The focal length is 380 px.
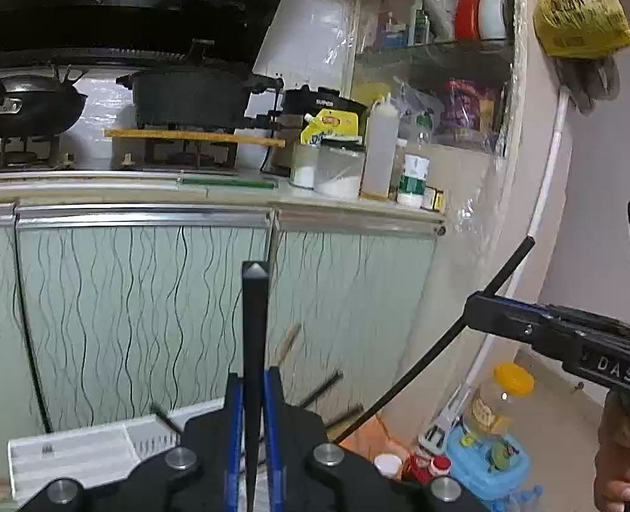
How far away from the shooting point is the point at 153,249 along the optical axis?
1.946 ft

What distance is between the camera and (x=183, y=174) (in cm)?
66.4

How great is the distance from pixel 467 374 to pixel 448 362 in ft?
0.200

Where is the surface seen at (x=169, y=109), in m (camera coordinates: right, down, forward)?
(-0.307, -0.333, 0.748)

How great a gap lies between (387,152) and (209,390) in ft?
2.168

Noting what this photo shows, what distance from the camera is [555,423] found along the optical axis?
4.337 ft

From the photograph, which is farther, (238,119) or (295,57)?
(295,57)

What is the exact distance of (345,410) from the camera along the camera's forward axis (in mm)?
940

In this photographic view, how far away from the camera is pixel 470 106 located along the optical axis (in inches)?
34.40

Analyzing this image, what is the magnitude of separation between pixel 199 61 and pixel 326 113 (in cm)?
35.7

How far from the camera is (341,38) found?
3.976ft

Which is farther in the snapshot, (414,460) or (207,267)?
(414,460)

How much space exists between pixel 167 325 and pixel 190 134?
15.53 inches

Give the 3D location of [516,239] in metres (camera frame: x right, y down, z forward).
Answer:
(0.467, -0.048, 0.783)

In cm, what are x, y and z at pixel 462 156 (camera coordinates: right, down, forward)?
(35.7, -24.0, 83.1)

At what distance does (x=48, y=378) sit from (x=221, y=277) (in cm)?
39.6

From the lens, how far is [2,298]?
47.6cm

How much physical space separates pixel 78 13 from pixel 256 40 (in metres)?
0.518

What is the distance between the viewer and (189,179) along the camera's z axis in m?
0.652

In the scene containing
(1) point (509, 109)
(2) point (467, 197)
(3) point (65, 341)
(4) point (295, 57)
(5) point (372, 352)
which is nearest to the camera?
(3) point (65, 341)

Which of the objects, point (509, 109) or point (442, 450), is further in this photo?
point (442, 450)

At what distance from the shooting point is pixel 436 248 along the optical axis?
0.908 metres

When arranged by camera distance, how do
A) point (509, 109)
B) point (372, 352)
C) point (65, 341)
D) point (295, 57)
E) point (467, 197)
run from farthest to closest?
1. point (295, 57)
2. point (372, 352)
3. point (467, 197)
4. point (509, 109)
5. point (65, 341)
